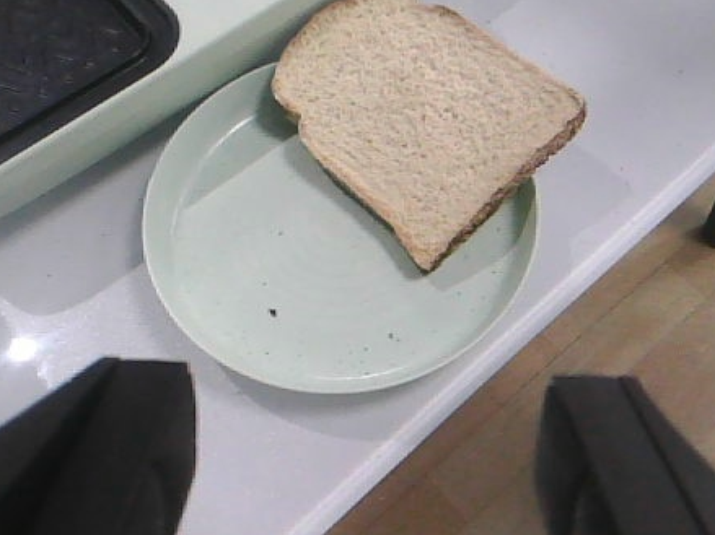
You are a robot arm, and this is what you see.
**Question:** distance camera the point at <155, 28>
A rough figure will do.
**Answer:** 379 millimeters

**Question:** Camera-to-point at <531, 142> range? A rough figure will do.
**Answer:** 370 millimeters

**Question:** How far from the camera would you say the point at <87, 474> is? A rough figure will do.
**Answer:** 90 millimeters

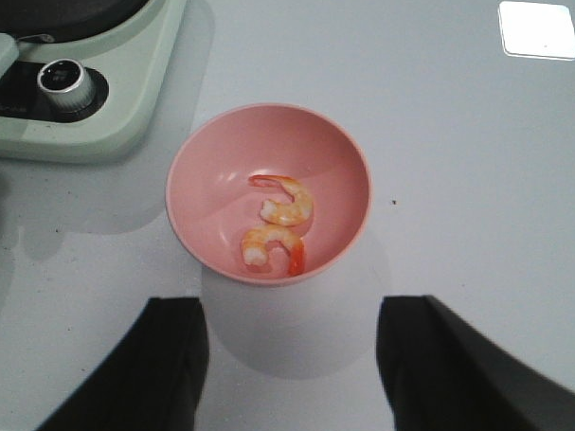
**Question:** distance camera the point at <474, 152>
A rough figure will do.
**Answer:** 390 millimeters

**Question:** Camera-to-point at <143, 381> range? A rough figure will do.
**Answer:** 85 millimeters

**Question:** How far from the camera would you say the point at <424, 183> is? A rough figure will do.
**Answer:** 376 millimeters

